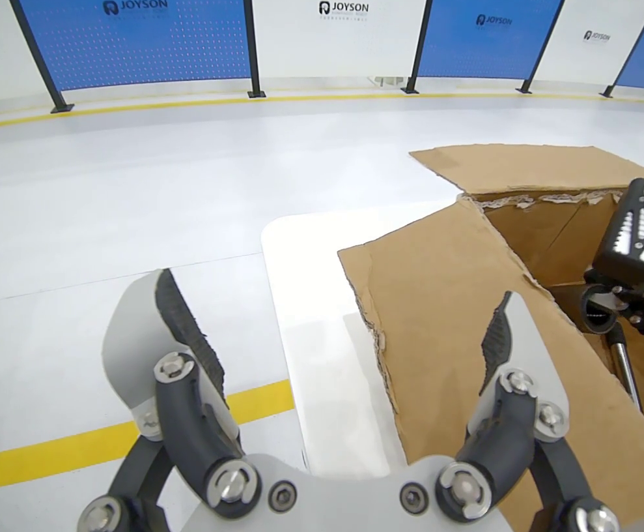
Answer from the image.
distance camera the spot at (232, 211)
Report lengths in meters. Roughly is fine. Digits only. -> 1.5
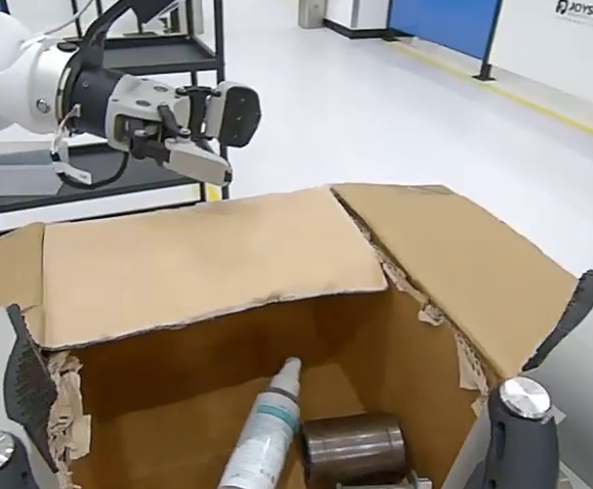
distance camera the spot at (392, 398)
Report lengths in meters. Roughly is fine. Digits only. -> 0.4
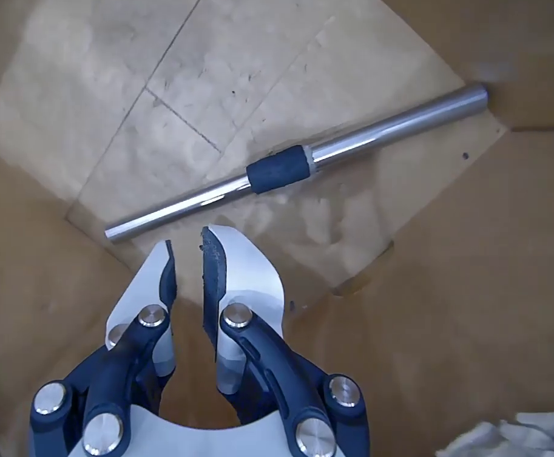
distance camera the spot at (324, 181)
Report lengths in meters. Roughly is fine. Digits only. -> 0.2
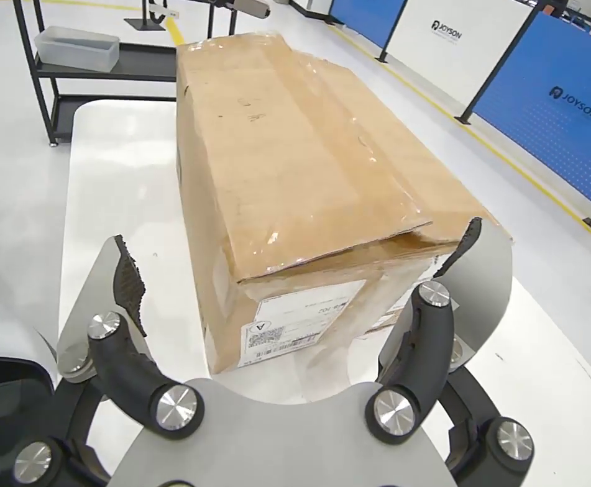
distance camera the spot at (584, 146)
Report lengths in meters. Roughly is fine. Digits only. -> 2.1
